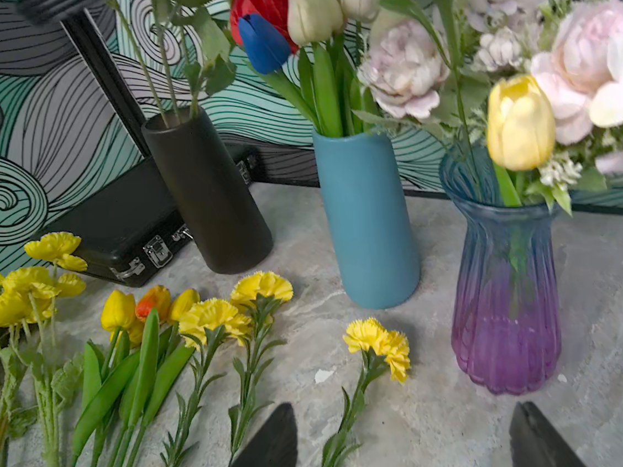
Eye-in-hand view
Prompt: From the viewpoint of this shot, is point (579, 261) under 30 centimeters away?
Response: no

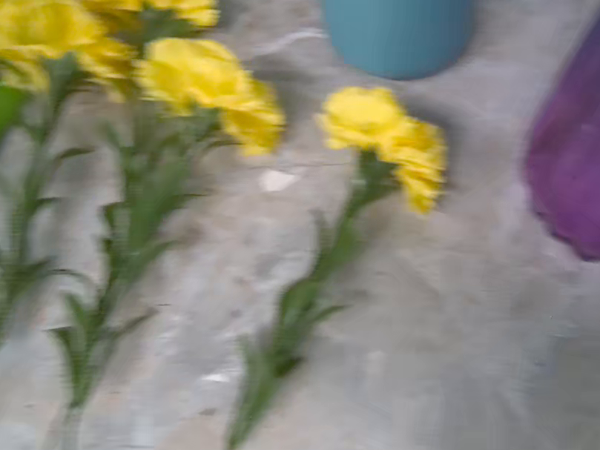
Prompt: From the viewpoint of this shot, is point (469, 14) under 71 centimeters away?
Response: yes

